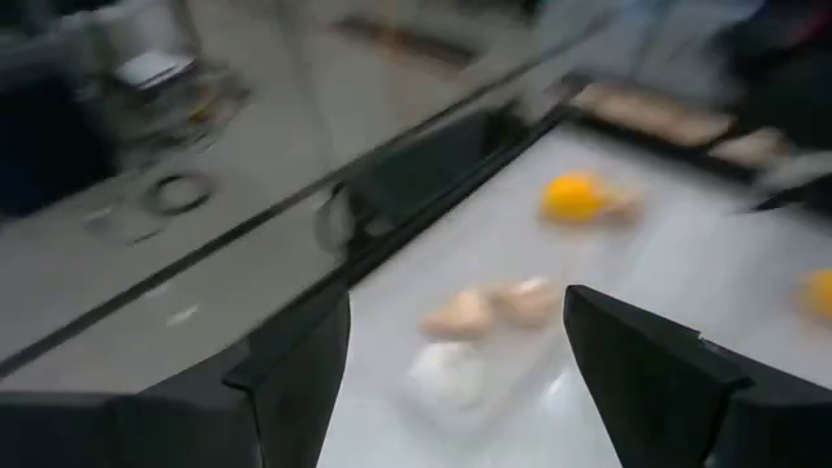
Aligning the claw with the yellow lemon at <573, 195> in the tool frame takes 6.4 inches right and 2.4 inches down.
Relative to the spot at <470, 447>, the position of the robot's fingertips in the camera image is higher.
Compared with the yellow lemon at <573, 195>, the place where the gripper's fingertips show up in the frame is lower.
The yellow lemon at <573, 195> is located 16.0 inches from the end effector's fingertips.
